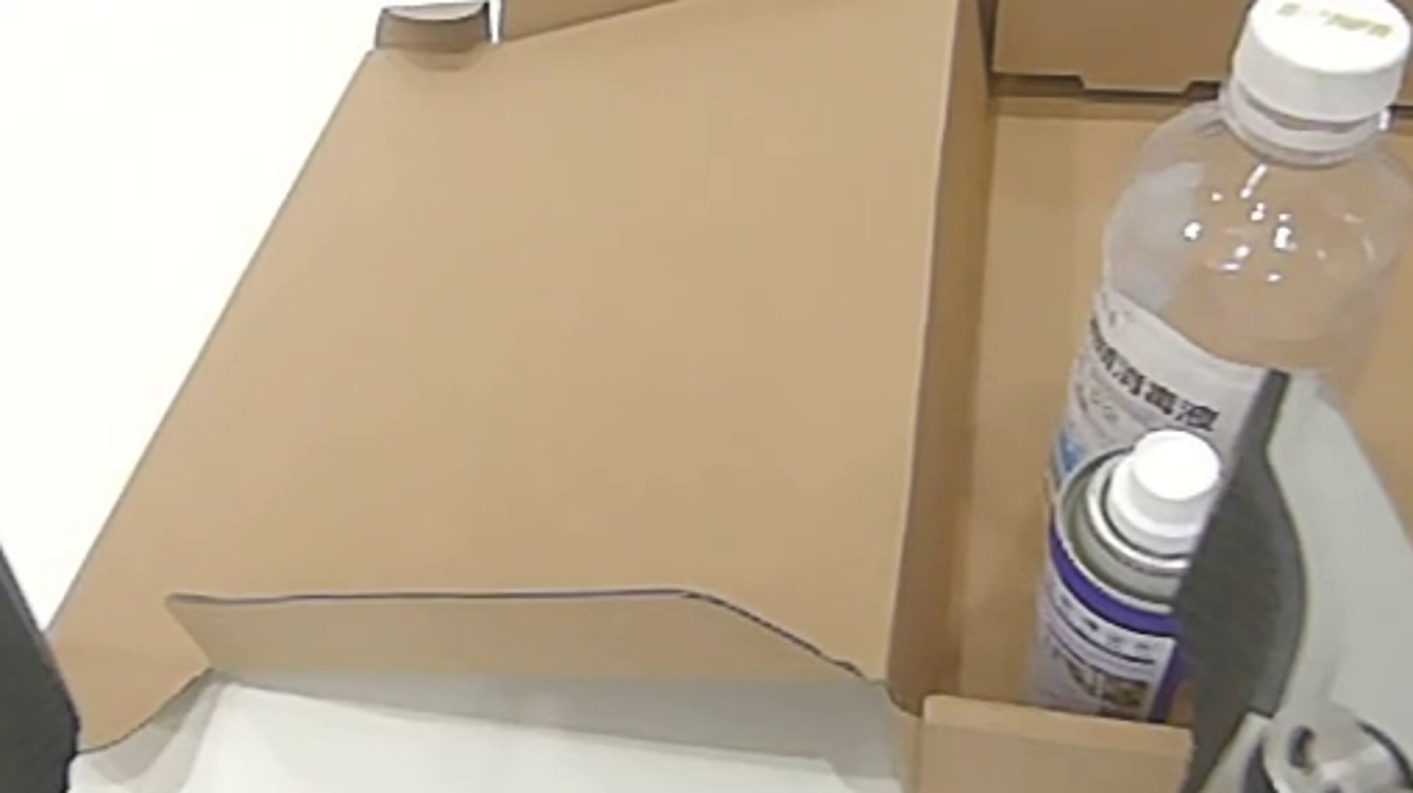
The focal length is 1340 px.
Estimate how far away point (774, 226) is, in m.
0.423
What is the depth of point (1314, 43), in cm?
25.2
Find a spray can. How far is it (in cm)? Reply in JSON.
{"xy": [1122, 524], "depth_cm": 27.8}
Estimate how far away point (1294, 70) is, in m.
0.251
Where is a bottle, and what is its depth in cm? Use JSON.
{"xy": [1258, 229], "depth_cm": 27.3}
